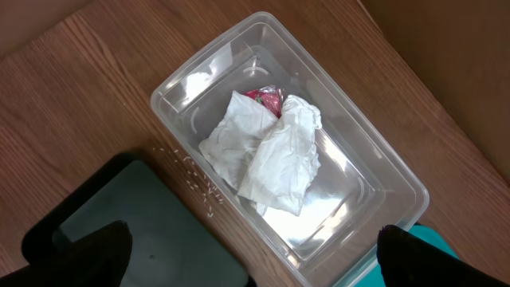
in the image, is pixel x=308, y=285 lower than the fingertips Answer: yes
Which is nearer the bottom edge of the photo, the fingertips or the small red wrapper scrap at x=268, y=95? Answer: the fingertips
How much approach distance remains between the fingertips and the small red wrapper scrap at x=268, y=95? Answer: 12.2 inches
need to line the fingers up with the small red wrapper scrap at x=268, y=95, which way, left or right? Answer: right
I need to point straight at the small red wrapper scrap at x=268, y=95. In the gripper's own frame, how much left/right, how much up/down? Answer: right: 0.7 inches and down: 1.3 inches
